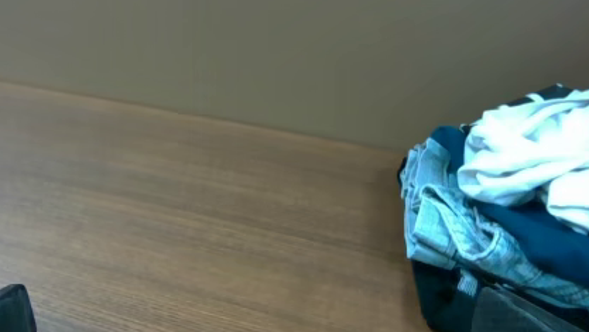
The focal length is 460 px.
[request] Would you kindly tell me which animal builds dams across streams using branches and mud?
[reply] Beavers build dams across streams using branches and mud.
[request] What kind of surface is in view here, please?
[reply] A brown wood-grain surface
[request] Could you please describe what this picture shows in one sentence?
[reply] A pile of clothes, including white, dark blue and light denim-like fabric, sits at the right of a brown wood-grain surface, with dark gripper parts visible at the bottom corners.
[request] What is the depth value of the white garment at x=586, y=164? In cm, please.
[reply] ~36 cm
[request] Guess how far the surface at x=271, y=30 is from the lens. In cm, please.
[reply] ~58 cm
